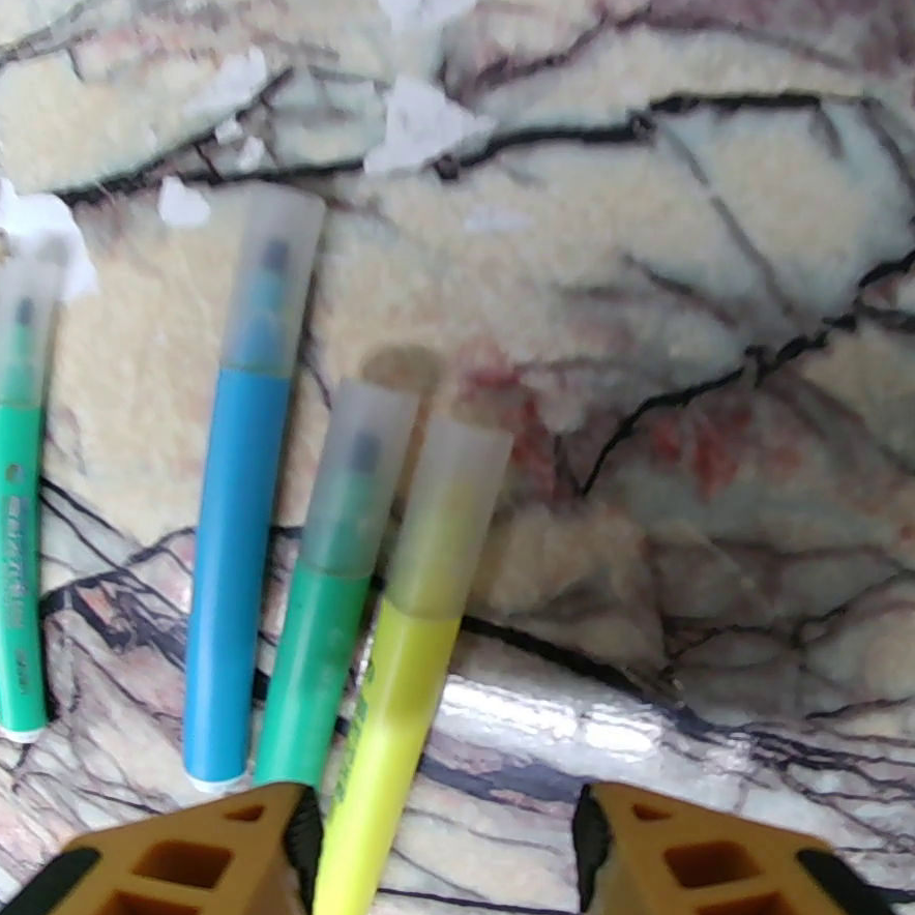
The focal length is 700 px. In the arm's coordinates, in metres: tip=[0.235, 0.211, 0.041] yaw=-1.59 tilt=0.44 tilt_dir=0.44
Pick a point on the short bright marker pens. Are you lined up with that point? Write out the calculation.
Short bright marker pens: pixel (233, 553)
Spot straight below the gripper: (507, 647)
Offset right in the image ≈ -0.053 m
Offset up in the image ≈ 0.019 m
Image right, in the arm's axes = (cos(yaw), sin(yaw)) = (cos(-1.59), sin(-1.59)) = (-0.019, -1.000)
Image up, in the arm's axes = (-sin(yaw), cos(yaw)) = (1.000, -0.019)
Move = offset right × image right + offset up × image up = -0.053 × (-0.019, -1.000) + 0.019 × (1.000, -0.019) = (0.020, 0.053) m
Target = tip + move = (0.235, 0.211) + (0.020, 0.053) = (0.255, 0.264) m
Distance to move = √(0.020² + 0.053²) = 0.057 m
Lined up (within 0.02 m)? 0.057 ≥ 0.02, so no
